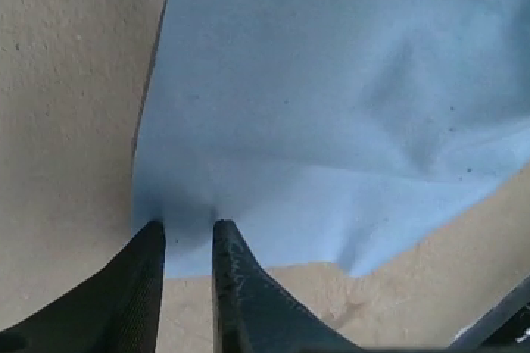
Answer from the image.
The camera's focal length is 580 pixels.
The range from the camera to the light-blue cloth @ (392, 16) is 12.7 cm.
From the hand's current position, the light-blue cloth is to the right.
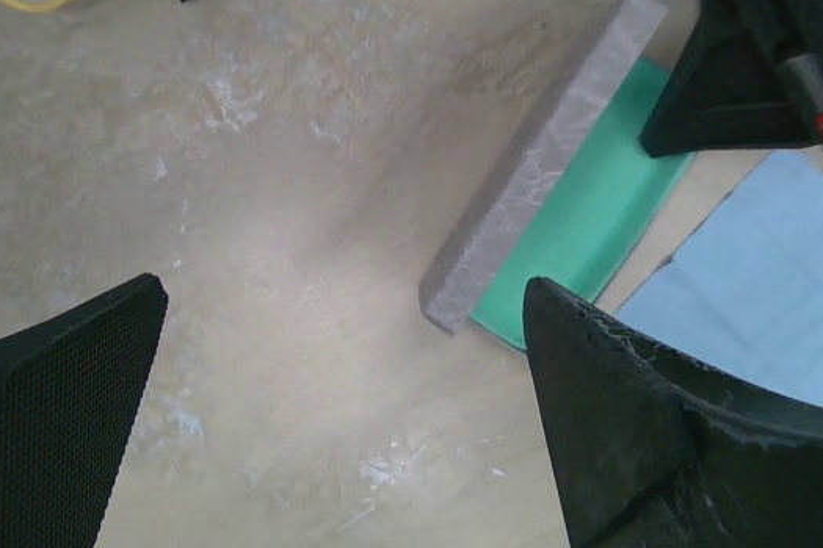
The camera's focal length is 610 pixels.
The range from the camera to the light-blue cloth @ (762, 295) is 32.6 cm.
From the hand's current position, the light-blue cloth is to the right.
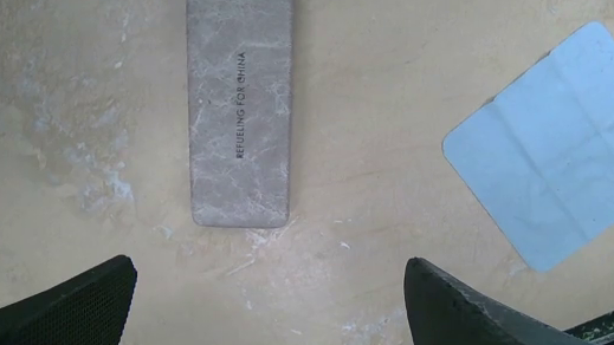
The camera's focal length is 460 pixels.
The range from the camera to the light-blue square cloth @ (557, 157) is 33.5 cm.
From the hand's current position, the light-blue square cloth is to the right.
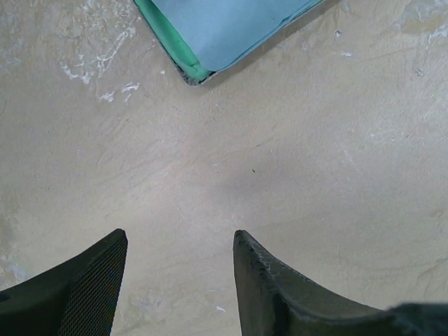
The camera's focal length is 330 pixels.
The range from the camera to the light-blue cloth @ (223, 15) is 19.0 cm.
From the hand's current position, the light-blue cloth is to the right.
